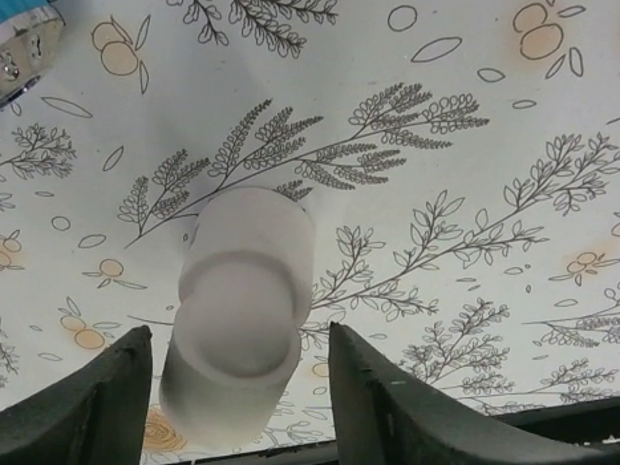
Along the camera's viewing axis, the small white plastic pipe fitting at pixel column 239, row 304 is 12.4 cm out.
